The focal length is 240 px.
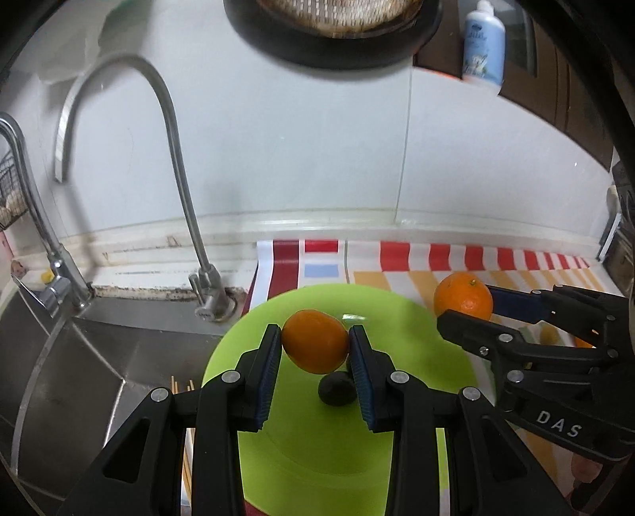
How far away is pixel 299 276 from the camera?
0.959 feet

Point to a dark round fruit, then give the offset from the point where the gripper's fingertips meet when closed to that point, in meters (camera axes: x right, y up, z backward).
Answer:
(335, 390), offset (0.015, -0.051, -0.027)

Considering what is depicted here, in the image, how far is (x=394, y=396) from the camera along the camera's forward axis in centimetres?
6.9

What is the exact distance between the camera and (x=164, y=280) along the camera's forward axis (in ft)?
0.95

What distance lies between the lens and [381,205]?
0.964ft

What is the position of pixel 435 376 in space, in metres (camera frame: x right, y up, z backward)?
(0.101, -0.089, -0.172)

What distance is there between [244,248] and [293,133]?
15.5cm

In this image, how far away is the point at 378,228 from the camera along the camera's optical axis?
297 millimetres

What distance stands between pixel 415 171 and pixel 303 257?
0.18 m

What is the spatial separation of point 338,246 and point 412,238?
0.332 ft

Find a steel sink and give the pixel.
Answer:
[79,357]

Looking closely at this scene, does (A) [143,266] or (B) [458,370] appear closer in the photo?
(B) [458,370]

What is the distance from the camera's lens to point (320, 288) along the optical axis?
0.24 meters

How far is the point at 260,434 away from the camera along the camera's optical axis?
0.14 m

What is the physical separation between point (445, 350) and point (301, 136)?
0.843 ft

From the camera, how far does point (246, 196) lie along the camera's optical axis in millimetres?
281

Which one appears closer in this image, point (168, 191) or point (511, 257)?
point (168, 191)

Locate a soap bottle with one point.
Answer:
(483, 43)

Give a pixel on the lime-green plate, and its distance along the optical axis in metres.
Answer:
[417,341], 0.199 metres

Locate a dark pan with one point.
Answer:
(333, 28)

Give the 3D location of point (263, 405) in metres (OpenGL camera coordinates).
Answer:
(-0.017, -0.044, -0.069)
